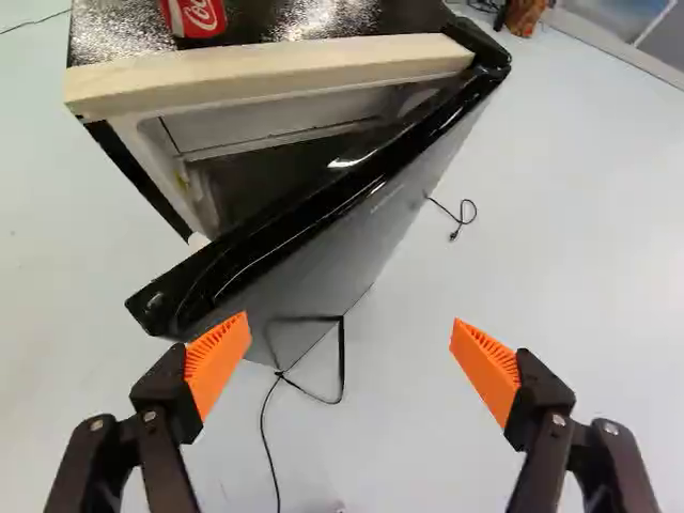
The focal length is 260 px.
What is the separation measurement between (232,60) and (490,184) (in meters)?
1.475

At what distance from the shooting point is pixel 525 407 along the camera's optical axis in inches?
4.33

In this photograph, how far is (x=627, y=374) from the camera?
1072 millimetres

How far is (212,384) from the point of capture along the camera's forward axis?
0.132 m

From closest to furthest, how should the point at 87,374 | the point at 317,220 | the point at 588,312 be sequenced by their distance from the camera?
the point at 317,220, the point at 87,374, the point at 588,312

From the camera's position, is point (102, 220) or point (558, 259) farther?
point (558, 259)

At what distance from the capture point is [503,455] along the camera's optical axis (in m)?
0.879

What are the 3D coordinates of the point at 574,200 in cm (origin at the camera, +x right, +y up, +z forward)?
(127.4, 38.8, 145.6)

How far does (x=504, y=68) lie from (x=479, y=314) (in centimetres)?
95.2

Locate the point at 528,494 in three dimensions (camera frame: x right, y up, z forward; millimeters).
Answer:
(55, -71, 78)

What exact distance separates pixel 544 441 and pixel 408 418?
3.008 ft

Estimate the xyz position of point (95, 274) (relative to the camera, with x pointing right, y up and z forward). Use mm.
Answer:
(-892, -22, 868)

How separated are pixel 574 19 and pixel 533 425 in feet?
12.908

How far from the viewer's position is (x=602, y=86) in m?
2.112

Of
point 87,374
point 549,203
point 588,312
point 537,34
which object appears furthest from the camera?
point 537,34

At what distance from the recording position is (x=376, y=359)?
37.12 inches

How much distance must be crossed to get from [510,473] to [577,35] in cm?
382.5

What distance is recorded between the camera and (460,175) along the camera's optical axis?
1.403 metres

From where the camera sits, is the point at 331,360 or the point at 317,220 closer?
the point at 317,220

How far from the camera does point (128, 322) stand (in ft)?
2.707

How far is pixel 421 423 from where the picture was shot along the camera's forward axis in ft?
2.894

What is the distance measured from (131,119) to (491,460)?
1.230 meters

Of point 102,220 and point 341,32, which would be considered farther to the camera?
point 102,220
